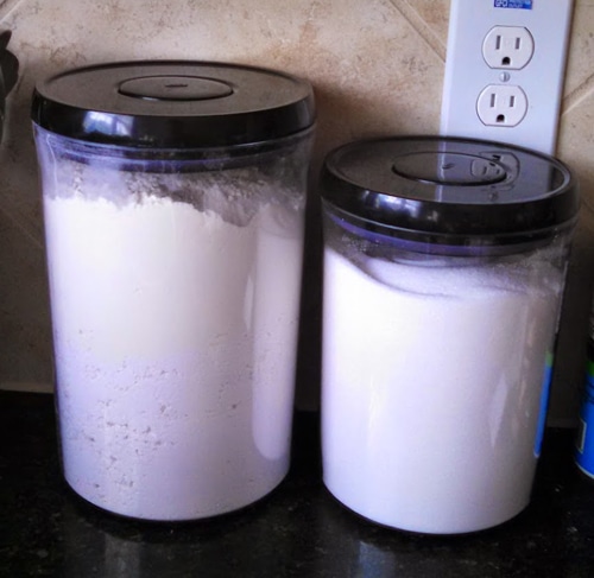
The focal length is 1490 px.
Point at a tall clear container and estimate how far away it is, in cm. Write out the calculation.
Pixel: (175, 278)
Edges: (171, 64), (175, 516)
Apparent size = √((175 − 171)² + (516 − 64)²) = 452 px
True size ≈ 27.0 cm
Distance from the camera = focal length × true size ÷ apparent size = 1490 × 27.0 ÷ 452 = 89.0 cm
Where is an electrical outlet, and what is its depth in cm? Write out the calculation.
Pixel: (501, 106)
Edges: (476, 108), (526, 103)
Apparent size = √((526 − 476)² + (108 − 103)²) = 50 px
True size ≈ 3.3 cm
Distance from the camera = focal length × true size ÷ apparent size = 1490 × 3.3 ÷ 50 = 98.3 cm
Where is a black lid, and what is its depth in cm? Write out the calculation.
Pixel: (172, 103)
Edges: (35, 103), (313, 106)
Apparent size = √((313 − 35)² + (106 − 103)²) = 278 px
True size ≈ 16.3 cm
Distance from the camera = focal length × true size ÷ apparent size = 1490 × 16.3 ÷ 278 = 87.4 cm
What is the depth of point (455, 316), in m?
0.859
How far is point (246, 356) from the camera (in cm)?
90.5
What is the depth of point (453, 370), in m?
0.874
